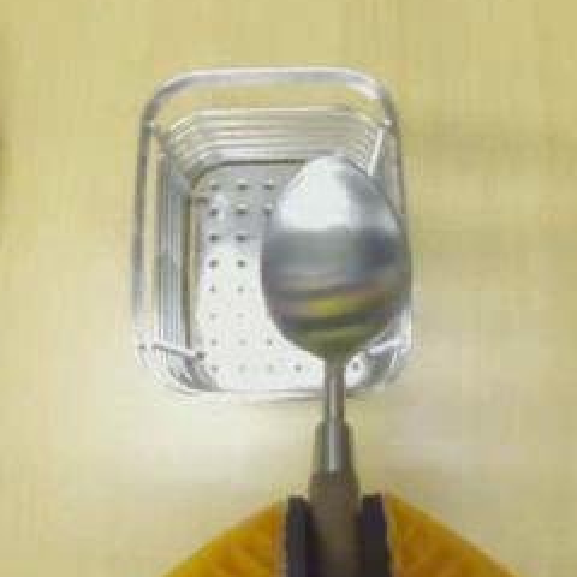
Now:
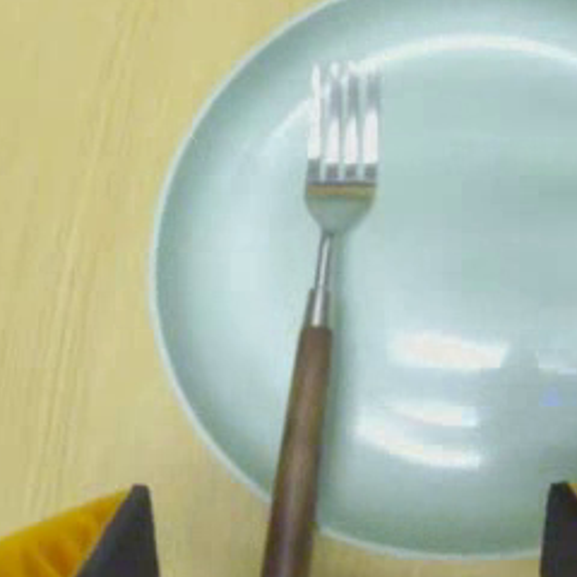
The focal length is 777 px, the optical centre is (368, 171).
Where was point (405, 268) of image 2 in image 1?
out of view
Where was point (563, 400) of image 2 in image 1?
out of view
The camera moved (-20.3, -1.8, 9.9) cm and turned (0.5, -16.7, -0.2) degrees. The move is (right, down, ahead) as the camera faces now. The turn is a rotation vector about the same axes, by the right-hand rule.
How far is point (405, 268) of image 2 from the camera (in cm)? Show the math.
In image 1: out of view, so can't triangulate
Depth ≈ 25.5 cm
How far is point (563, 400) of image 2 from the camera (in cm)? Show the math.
In image 1: out of view, so can't triangulate
Depth ≈ 23.1 cm
